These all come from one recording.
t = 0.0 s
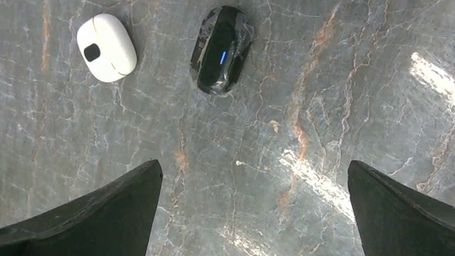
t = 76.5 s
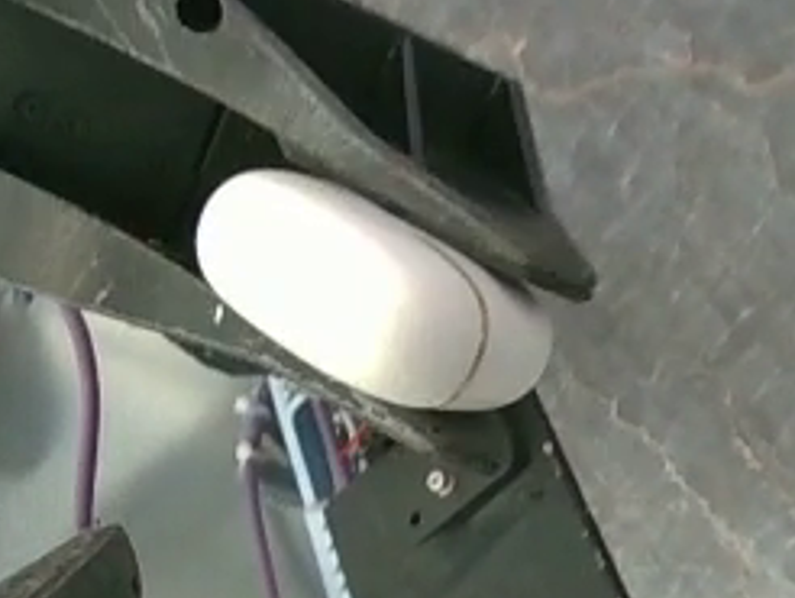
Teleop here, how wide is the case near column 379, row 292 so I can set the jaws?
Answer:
25 millimetres.
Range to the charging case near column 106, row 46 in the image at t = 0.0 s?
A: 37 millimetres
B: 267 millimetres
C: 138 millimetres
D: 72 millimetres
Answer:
B
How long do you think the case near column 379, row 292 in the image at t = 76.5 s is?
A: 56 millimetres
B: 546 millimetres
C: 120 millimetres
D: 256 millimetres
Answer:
A
